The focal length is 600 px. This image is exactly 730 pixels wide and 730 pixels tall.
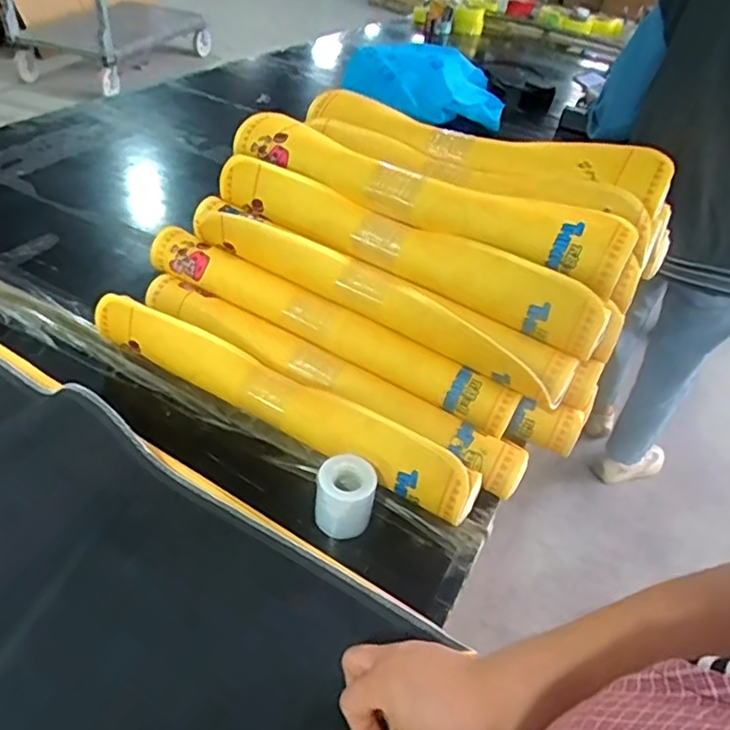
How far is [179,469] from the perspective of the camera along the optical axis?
0.648 m

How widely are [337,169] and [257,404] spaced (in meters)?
0.310

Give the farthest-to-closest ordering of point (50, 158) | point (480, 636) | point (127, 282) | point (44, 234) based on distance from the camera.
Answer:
point (480, 636) > point (50, 158) > point (44, 234) > point (127, 282)

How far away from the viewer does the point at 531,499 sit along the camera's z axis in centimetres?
184.5

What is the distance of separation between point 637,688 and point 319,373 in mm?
490

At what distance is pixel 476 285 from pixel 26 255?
0.705m

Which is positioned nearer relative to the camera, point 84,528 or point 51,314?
point 84,528

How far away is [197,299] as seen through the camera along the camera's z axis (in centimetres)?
75.0

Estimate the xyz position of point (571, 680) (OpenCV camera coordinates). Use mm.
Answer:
(137, 209, 397)

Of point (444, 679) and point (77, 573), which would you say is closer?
point (444, 679)

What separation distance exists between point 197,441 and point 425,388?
270 millimetres

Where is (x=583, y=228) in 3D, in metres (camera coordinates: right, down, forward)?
(0.235, -0.146, 0.642)

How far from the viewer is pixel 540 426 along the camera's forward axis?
707 mm

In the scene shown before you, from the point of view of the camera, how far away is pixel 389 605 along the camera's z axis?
0.559 m

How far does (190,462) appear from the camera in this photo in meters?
0.667

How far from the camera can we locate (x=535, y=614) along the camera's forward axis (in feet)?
5.224

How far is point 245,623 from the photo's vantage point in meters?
0.528

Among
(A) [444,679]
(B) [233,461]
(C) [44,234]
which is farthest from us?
(C) [44,234]

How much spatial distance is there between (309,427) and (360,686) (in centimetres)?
27.9

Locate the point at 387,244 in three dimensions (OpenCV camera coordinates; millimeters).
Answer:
(27, -146, 722)

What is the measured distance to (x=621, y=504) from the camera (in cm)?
192.4

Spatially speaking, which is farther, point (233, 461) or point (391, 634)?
point (233, 461)

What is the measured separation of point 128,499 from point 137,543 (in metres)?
0.047
